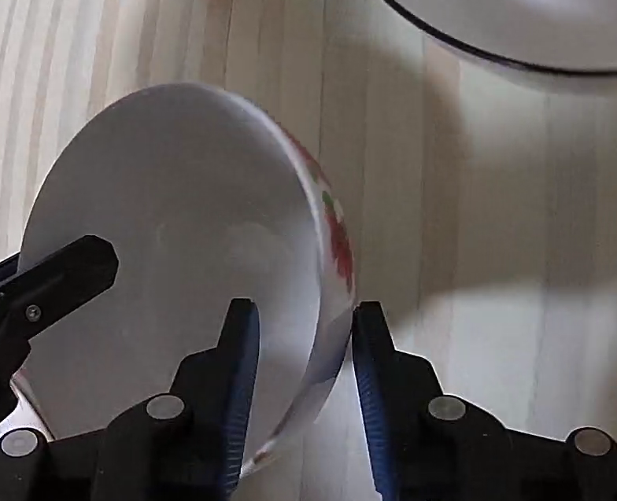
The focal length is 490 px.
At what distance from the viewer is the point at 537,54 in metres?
0.122

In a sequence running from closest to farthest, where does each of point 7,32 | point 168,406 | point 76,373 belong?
point 168,406
point 76,373
point 7,32

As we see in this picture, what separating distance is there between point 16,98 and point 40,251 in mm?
179

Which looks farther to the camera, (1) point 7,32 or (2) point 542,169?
(1) point 7,32

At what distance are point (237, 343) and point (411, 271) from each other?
0.065 m

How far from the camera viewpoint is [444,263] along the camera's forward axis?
0.141 metres

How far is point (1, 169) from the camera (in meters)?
0.275

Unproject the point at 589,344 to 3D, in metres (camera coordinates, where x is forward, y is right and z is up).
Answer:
(0.121, 0.079, -0.029)

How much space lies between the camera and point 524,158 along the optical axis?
5.03 inches

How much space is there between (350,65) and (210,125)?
0.175 feet

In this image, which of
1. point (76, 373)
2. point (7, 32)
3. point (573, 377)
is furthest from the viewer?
point (7, 32)

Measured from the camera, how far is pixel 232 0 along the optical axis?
0.577 ft

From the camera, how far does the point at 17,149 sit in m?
0.262

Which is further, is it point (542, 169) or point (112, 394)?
point (112, 394)

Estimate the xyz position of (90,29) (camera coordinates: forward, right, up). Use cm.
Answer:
(22.4, -11.8, 11.5)

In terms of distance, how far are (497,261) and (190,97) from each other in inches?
3.82

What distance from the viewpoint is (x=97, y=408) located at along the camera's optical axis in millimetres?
147

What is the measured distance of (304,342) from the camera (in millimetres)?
152

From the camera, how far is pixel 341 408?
15.9 centimetres

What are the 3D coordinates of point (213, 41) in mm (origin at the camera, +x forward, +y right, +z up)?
(181, -38, 83)

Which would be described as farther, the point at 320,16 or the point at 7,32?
the point at 7,32

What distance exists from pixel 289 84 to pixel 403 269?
75 mm

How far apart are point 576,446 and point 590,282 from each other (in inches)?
2.59
